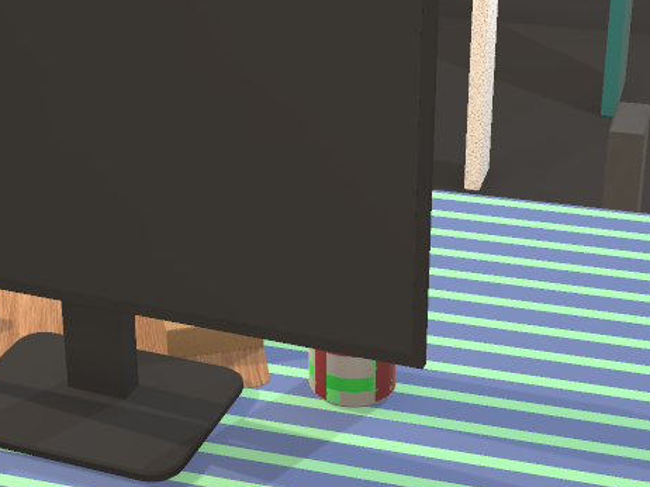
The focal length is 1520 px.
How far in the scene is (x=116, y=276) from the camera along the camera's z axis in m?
1.211

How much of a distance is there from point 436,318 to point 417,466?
0.239 meters

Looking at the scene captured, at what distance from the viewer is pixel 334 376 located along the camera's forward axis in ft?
4.173

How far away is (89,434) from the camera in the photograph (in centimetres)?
122.8

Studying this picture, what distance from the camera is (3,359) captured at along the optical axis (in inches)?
52.41

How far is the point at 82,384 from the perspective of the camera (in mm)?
1285

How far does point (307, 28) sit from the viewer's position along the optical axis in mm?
1061

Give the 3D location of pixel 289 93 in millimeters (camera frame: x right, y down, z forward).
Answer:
(-26, -107, 1087)

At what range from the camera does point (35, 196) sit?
120.4cm

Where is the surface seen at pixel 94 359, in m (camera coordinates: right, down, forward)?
(-0.193, 0.097, 1.269)

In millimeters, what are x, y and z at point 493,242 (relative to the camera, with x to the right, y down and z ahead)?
(171, -1, 1563)

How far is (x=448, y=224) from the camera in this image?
5.251ft

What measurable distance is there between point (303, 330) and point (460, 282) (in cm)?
35.0

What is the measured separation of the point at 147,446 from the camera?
1213 mm
